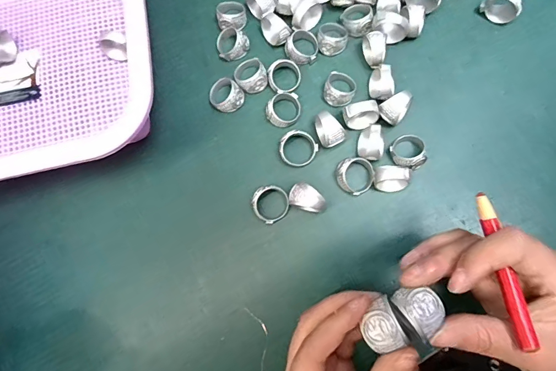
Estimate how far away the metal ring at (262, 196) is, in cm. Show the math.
Edges: (270, 185), (270, 225)
Real size ≈ 2.9 cm
Size in the image = 225 - 185 = 40 px
Focal length ≈ 390 px
Distance from the camera = focal length × real size / size in the image = 390 × 2.9 / 40 = 28.3 cm
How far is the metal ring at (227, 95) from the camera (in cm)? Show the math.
Edges: (227, 77), (227, 113)
Real size ≈ 2.9 cm
Size in the image = 113 - 77 = 36 px
Distance from the camera = focal length × real size / size in the image = 390 × 2.9 / 36 = 31.4 cm
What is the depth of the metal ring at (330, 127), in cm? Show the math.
Edges: (320, 112), (337, 145)
Real size ≈ 2.7 cm
Size in the image = √((337 - 320)² + (145 - 112)²) = 37 px
Distance from the camera = focal length × real size / size in the image = 390 × 2.7 / 37 = 28.5 cm
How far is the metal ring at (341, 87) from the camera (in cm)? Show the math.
Edges: (337, 71), (337, 107)
Real size ≈ 2.8 cm
Size in the image = 107 - 71 = 36 px
Distance from the camera = focal length × real size / size in the image = 390 × 2.8 / 36 = 30.3 cm
